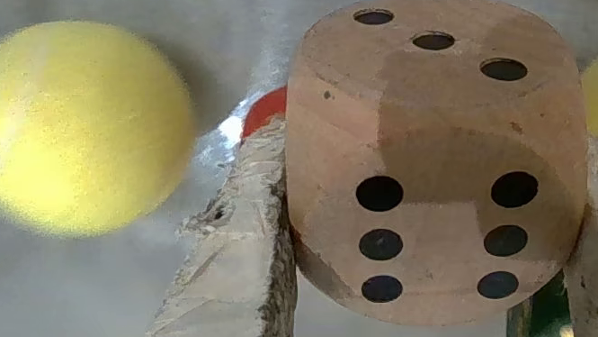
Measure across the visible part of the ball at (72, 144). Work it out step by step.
Actual size ≈ 6.6 cm
Edges: (72, 21), (72, 236)
Size in pixels = 236 − 21 = 215 px
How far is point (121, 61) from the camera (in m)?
0.158
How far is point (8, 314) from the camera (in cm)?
28.2
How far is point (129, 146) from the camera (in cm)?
16.2
